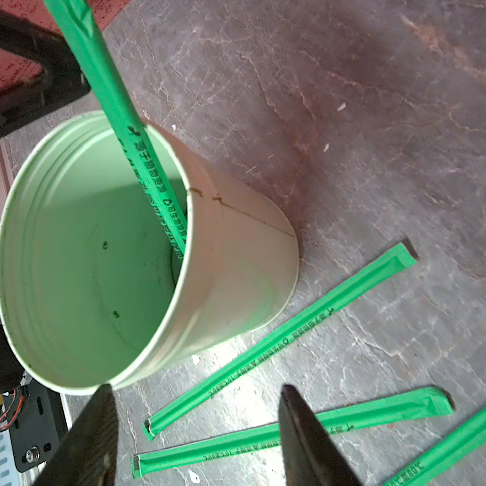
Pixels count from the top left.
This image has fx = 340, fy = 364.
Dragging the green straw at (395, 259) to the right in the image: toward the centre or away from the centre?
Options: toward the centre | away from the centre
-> away from the centre
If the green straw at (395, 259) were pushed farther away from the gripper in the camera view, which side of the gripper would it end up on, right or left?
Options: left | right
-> right
